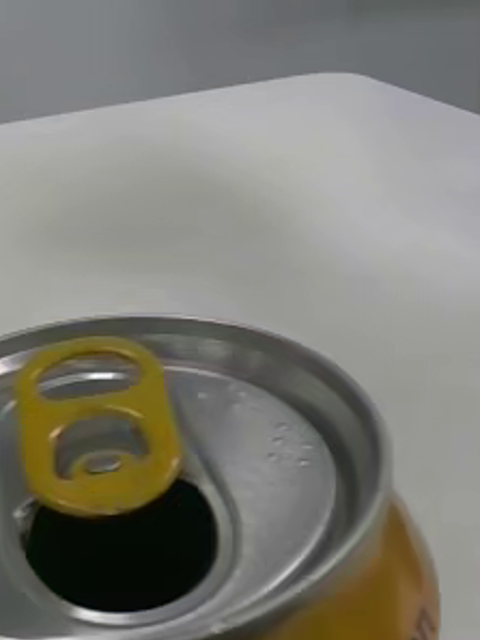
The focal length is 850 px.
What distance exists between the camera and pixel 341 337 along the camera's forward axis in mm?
372

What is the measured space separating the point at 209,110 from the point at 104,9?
32.34 inches

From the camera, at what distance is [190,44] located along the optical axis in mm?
1538

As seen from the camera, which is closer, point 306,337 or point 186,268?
point 306,337

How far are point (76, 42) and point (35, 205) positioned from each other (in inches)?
39.57

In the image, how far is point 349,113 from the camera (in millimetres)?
702

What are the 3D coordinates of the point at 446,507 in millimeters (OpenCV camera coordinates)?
(64, 59, 267)

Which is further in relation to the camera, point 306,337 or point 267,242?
point 267,242

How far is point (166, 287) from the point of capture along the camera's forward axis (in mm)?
429

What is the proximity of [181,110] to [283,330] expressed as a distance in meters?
0.418

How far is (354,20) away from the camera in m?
1.622

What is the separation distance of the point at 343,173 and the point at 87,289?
215 millimetres

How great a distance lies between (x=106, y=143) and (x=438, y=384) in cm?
42.2

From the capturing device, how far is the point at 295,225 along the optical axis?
497 mm

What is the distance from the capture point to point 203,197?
55.1 cm

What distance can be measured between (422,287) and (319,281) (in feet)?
0.160

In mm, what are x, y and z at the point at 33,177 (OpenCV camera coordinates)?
(-149, -101, 613)

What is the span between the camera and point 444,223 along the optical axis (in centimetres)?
48.5

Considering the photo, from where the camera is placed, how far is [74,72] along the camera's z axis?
1485mm

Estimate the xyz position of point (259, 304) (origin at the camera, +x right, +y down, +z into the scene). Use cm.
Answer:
(0.8, -0.6, 40.6)
